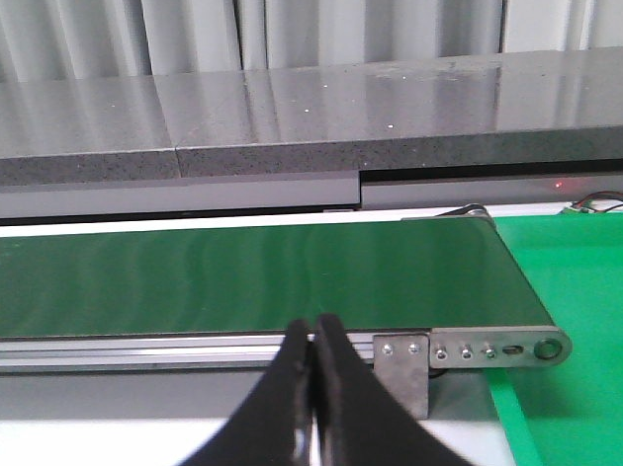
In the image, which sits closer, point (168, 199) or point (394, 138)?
point (394, 138)

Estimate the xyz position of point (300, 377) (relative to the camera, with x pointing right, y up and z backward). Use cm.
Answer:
(-0.2, -2.6, -8.6)

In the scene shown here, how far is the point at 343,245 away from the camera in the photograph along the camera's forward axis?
39.6 centimetres

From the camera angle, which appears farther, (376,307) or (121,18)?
(121,18)

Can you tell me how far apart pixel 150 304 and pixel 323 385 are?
0.283 metres

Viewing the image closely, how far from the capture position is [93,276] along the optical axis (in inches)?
15.16

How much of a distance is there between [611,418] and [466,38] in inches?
34.75

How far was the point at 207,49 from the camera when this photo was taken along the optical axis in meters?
1.018

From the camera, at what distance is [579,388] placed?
1.073 ft

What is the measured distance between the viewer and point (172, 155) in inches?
22.89

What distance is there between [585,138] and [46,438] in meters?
0.578

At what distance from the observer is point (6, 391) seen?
0.378 metres

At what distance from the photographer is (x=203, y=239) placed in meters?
0.425

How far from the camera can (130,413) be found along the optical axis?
1.151 ft

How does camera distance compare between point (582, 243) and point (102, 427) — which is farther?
point (582, 243)

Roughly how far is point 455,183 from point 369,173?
105 mm

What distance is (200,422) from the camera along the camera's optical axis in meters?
0.339

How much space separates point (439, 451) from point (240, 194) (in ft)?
1.854

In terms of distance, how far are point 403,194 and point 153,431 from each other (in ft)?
1.293

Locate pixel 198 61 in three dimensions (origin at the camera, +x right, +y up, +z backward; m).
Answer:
(-0.242, 0.367, -1.036)

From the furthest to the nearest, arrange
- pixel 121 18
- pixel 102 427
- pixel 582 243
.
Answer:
pixel 121 18, pixel 582 243, pixel 102 427

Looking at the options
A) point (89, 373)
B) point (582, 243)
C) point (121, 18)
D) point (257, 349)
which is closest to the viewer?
point (257, 349)

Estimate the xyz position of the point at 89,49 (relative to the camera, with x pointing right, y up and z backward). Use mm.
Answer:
(-469, 388, -1030)
